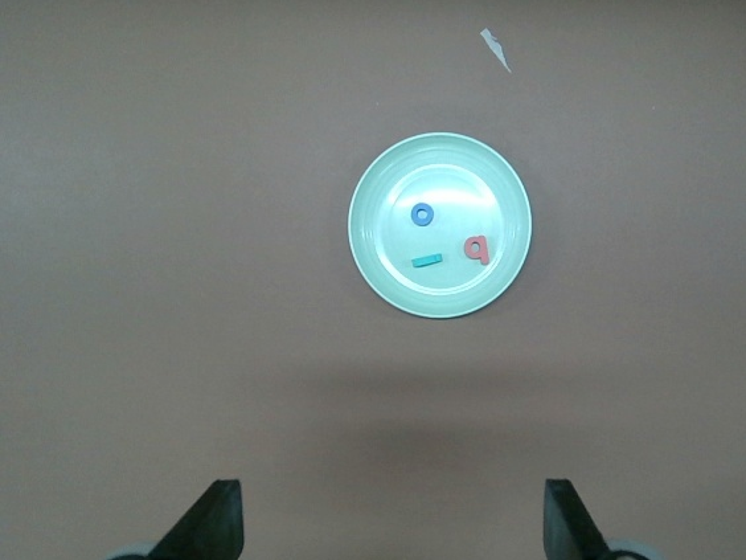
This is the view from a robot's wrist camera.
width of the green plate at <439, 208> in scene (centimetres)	20
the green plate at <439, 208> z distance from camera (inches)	22
